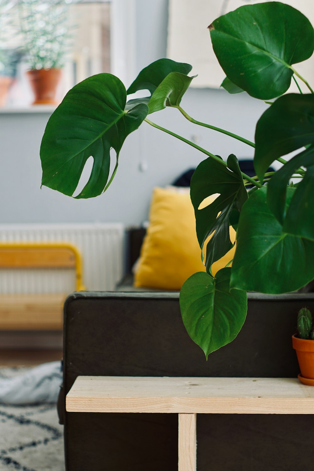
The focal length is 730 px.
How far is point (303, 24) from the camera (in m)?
1.162
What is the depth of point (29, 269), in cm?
361.6
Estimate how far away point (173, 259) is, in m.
2.945
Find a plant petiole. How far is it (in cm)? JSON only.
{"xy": [202, 150], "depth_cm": 128.9}
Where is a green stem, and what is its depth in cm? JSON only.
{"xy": [227, 132], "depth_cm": 122.5}
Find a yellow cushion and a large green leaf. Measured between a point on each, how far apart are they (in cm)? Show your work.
Yellow cushion: pixel (171, 243), depth ~ 297.0 cm
Large green leaf: pixel (87, 134), depth ~ 127.2 cm
Gap across the image ~ 27.7 cm
Depth gap = 297.0 - 127.2 = 169.8 cm
Straight-line distance = sqrt(gap across the image**2 + depth gap**2) = sqrt(27.7**2 + 169.8**2) = 172.0 cm
